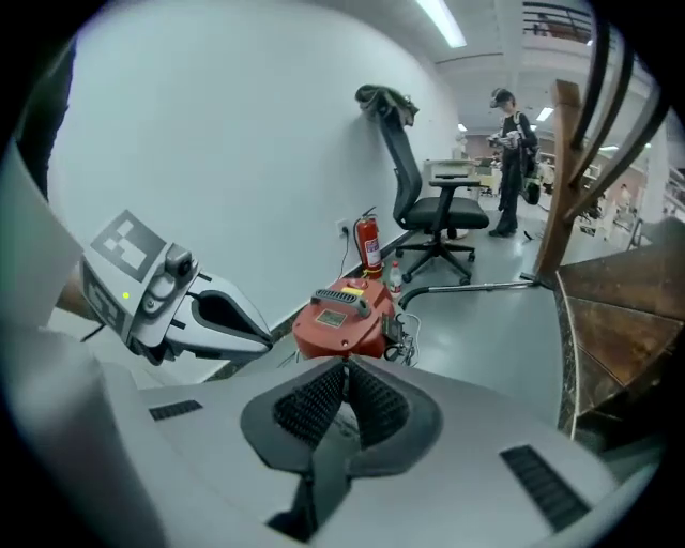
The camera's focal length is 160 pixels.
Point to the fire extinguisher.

(370, 245)

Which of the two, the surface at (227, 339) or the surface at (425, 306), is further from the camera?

The surface at (425, 306)

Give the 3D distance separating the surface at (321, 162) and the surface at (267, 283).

726 mm

